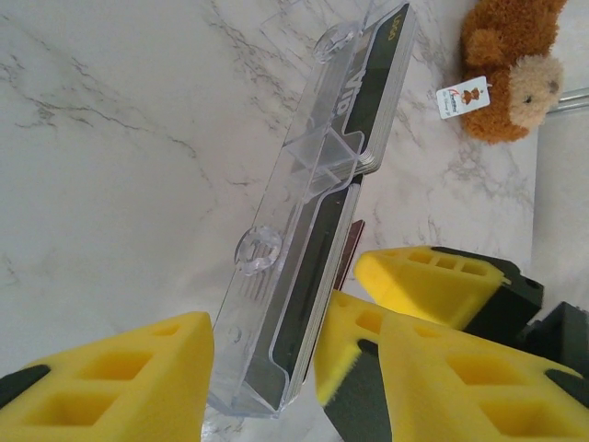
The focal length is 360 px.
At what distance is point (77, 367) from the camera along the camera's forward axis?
63 mm

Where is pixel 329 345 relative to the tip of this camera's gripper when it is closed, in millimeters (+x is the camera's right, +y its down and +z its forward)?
(11, 13, 28)

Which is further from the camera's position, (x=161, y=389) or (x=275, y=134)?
(x=275, y=134)

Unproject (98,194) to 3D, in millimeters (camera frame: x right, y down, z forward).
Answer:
(-91, -12, 167)

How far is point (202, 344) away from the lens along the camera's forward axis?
84 mm

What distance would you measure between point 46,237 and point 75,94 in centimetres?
6.5

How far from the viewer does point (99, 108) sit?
16.8 cm

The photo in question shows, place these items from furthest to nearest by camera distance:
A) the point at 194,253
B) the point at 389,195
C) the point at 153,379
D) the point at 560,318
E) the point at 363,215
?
1. the point at 389,195
2. the point at 363,215
3. the point at 194,253
4. the point at 560,318
5. the point at 153,379

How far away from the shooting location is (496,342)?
15.2 cm

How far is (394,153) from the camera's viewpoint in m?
0.341

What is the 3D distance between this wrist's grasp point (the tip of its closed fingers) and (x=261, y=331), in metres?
0.034

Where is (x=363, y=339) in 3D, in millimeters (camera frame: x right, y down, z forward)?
(22, 38, 114)

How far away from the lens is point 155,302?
0.610 ft

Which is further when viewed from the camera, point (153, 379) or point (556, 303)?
point (556, 303)

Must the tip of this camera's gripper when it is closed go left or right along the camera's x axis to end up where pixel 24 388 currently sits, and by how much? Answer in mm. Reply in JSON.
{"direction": "left", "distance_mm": 44}

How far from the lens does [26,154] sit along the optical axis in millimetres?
149

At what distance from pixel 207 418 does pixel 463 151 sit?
0.412 metres

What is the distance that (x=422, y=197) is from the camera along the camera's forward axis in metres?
0.379

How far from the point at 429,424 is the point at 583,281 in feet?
2.625

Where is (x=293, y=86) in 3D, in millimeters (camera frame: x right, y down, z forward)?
(0, -93, 252)

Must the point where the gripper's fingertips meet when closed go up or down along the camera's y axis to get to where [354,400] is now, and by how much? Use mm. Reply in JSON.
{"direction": "down", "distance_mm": 29}

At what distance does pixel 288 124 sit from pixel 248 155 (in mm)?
42

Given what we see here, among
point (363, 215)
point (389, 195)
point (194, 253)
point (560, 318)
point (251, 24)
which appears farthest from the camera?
point (389, 195)

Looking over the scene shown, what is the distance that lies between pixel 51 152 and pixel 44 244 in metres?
0.040

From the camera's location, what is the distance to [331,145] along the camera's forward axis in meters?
0.141

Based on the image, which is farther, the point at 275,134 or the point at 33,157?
the point at 275,134

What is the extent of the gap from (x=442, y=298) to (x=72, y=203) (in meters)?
0.171
